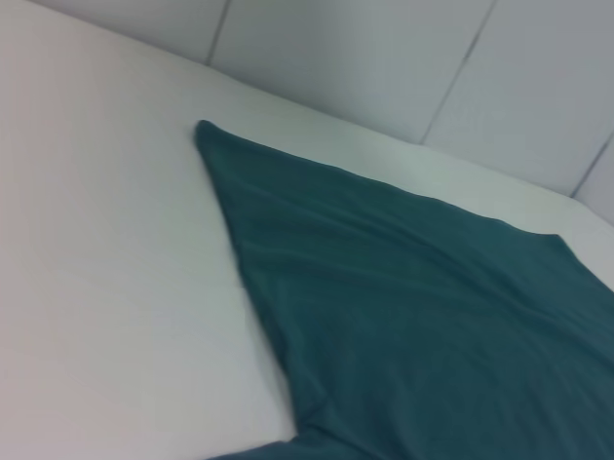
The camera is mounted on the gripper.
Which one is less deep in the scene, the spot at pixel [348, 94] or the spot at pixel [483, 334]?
the spot at pixel [483, 334]
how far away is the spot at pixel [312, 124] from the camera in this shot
34 inches
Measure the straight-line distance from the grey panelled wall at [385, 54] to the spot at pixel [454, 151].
9 inches
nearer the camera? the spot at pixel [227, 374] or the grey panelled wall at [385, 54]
the spot at pixel [227, 374]
